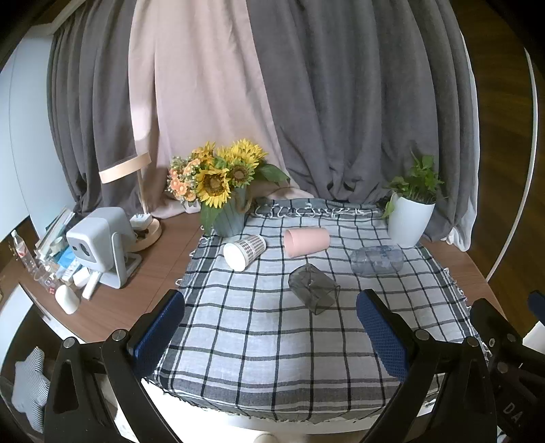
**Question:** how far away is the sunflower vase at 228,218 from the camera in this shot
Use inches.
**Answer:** ~23.2 inches

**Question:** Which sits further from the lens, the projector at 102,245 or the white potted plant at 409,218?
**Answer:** The white potted plant

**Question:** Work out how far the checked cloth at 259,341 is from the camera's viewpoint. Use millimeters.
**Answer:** ~345 millimeters

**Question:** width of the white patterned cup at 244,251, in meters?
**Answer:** ~0.063 meters

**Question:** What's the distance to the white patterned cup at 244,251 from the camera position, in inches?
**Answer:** ~18.9 inches

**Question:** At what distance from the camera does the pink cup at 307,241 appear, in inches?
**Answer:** ~20.1 inches

